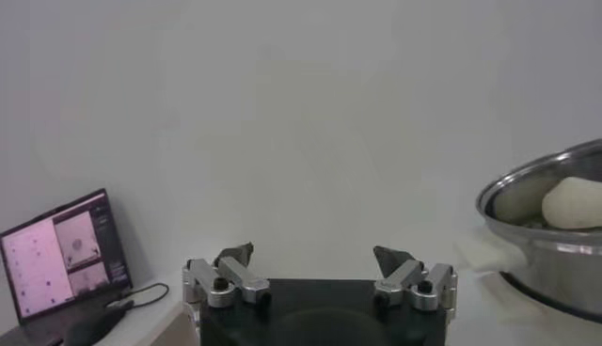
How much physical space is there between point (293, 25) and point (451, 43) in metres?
0.318

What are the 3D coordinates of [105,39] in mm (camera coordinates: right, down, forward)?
(-472, -322, 735)

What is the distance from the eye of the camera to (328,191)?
2.212 feet

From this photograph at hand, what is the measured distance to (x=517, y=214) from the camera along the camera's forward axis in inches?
15.41

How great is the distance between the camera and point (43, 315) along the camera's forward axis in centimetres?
79.6

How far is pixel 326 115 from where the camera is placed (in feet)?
2.157

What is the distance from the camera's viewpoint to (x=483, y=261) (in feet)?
0.966

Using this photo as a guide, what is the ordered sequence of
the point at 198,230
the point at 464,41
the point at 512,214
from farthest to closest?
the point at 198,230, the point at 464,41, the point at 512,214

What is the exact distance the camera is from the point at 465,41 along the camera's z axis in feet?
1.929

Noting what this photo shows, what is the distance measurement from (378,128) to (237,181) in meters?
0.334

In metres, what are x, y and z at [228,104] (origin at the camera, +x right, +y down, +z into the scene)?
(-0.168, -0.156, 0.696)

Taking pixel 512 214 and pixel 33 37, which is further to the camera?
pixel 33 37

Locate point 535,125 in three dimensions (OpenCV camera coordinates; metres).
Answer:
(0.441, -0.092, 0.580)

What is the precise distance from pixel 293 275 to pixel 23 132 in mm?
800

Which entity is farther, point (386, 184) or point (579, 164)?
point (386, 184)

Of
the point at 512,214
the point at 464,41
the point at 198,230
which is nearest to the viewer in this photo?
the point at 512,214

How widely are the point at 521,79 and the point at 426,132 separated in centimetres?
19.2

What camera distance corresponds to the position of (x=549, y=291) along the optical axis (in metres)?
0.268

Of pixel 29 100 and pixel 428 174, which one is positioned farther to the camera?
pixel 29 100

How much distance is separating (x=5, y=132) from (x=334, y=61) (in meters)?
0.887

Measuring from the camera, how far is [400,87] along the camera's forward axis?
0.623m

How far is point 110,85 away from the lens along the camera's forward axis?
74.6cm

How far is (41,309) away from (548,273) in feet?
3.518
